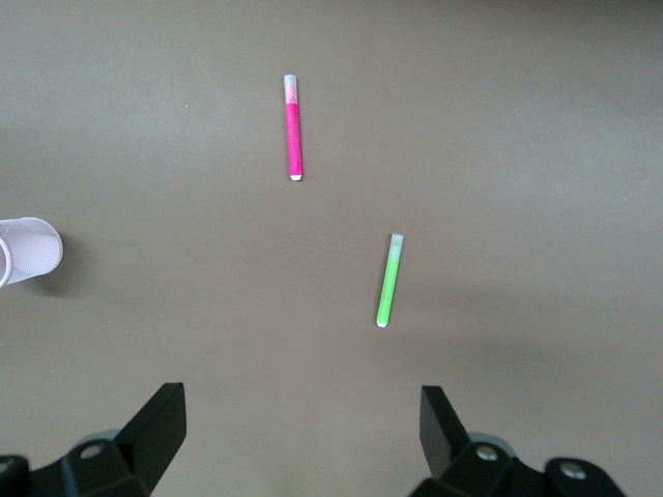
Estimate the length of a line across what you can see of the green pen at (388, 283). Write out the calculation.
Physical size ≈ 13.4 cm
Edges: (381, 326), (398, 234)
Size in the image = √((398 − 381)² + (326 − 234)²) = 94 px
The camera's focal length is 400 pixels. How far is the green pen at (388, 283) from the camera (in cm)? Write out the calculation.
Depth = focal length × physical size ÷ size in the image = 400 × 13.4 ÷ 94 = 57.0 cm
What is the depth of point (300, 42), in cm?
51.3
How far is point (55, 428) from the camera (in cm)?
60.7
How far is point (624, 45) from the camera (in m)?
0.51
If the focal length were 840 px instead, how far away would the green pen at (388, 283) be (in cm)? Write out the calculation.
Depth = focal length × physical size ÷ size in the image = 840 × 13.4 ÷ 94 = 119.7 cm
